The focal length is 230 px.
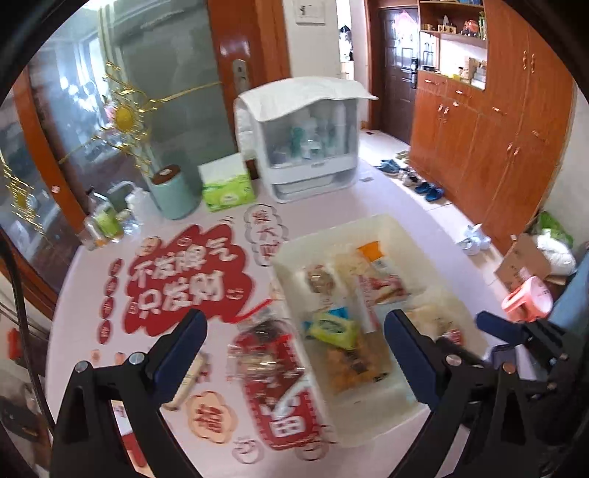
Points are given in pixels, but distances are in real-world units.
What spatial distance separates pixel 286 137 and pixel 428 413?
0.600 metres

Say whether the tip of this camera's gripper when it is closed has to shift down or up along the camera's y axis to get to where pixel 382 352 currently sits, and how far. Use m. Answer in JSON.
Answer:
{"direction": "down", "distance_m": 0.110}

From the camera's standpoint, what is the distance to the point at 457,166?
1412 mm

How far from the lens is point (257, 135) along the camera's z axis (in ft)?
1.475

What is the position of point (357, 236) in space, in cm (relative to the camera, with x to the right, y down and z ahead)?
(12.3, -2.5, 41.8)

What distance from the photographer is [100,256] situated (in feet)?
1.763

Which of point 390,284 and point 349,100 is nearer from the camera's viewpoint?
point 390,284

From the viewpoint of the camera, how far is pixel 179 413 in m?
0.265

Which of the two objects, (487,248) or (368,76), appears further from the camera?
(368,76)

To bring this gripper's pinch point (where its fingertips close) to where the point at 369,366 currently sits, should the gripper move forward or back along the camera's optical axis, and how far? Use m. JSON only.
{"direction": "forward", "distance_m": 0.135}

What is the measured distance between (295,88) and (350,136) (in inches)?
7.23

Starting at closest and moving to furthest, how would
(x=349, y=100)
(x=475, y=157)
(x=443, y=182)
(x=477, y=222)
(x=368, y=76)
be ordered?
(x=349, y=100) < (x=475, y=157) < (x=477, y=222) < (x=443, y=182) < (x=368, y=76)

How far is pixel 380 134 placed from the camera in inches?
106.25

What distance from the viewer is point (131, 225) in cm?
58.9

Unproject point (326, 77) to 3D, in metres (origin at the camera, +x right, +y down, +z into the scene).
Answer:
(0.079, -0.403, 0.416)

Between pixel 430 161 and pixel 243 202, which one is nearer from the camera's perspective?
pixel 243 202

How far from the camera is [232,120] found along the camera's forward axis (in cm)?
55.8

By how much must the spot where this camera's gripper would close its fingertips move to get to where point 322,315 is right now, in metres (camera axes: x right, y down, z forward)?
(0.044, 0.063, 0.194)

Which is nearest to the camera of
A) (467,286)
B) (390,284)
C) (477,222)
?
(390,284)

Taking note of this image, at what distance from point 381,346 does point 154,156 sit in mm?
738

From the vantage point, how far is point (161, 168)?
54.6cm

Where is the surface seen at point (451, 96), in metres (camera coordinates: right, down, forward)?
(1.240, -1.195, 1.129)

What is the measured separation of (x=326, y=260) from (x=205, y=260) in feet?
0.871

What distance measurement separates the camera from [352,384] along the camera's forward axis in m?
0.257

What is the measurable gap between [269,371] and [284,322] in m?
0.099

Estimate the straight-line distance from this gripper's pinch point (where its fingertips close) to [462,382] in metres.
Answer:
0.100

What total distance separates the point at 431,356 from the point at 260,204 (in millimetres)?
572
